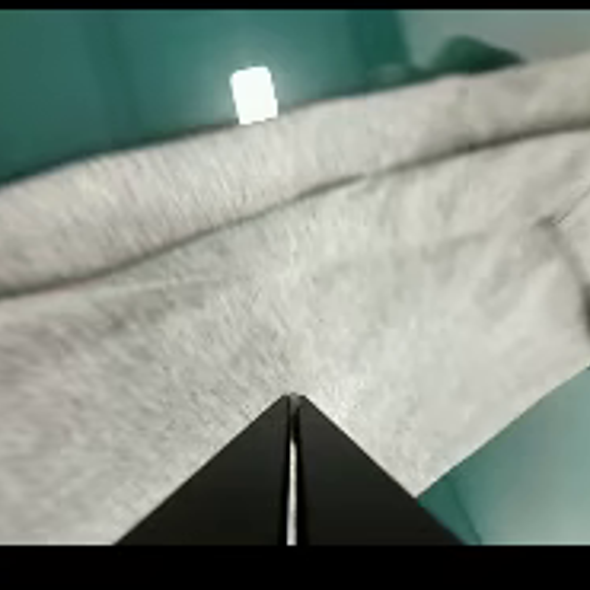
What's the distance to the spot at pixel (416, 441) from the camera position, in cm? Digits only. 31.9
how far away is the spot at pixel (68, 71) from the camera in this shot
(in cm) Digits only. 21.1
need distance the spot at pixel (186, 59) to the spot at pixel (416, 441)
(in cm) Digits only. 17.9
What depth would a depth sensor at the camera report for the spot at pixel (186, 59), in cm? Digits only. 23.4
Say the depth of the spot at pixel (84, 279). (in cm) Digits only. 21.9
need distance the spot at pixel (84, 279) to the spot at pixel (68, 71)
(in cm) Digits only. 5.8
